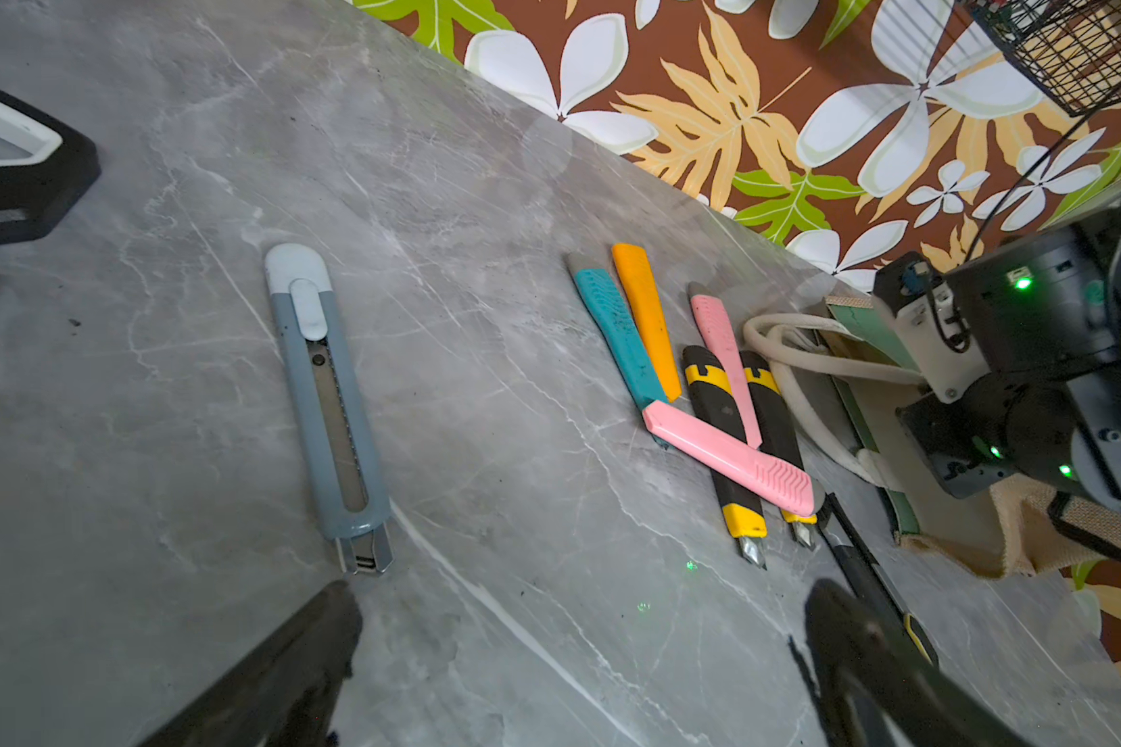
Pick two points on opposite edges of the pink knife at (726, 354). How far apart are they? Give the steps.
True size ≈ 14.9 cm
Edge pixels: (697, 283), (761, 437)
Size in the image = √((761 - 697)² + (437 - 283)²) = 167 px
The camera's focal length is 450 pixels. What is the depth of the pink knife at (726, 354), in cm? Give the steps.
Distance from the camera = focal length · true size / size in the image = 450 · 14.9 / 167 = 40.1 cm
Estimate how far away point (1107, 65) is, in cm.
49.9
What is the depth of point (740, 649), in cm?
26.7
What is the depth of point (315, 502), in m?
0.20
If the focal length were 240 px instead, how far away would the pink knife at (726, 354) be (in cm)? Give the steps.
Distance from the camera = focal length · true size / size in the image = 240 · 14.9 / 167 = 21.4 cm
